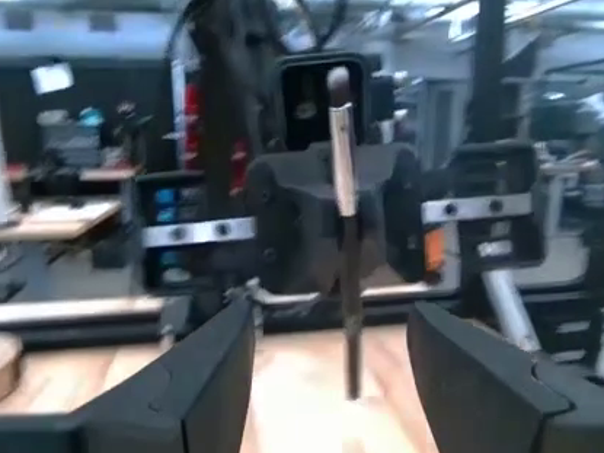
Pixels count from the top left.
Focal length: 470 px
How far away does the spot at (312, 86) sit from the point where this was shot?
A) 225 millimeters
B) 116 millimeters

A) 225 millimeters

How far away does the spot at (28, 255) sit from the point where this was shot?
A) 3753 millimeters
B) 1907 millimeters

B) 1907 millimeters

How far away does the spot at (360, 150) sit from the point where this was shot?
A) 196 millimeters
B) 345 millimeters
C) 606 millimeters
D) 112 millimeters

A) 196 millimeters

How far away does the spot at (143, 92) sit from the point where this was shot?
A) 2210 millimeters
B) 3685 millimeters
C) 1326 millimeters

B) 3685 millimeters

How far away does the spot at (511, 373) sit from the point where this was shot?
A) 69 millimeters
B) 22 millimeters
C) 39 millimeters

A) 69 millimeters

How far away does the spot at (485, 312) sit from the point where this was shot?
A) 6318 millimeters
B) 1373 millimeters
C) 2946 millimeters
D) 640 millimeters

D) 640 millimeters

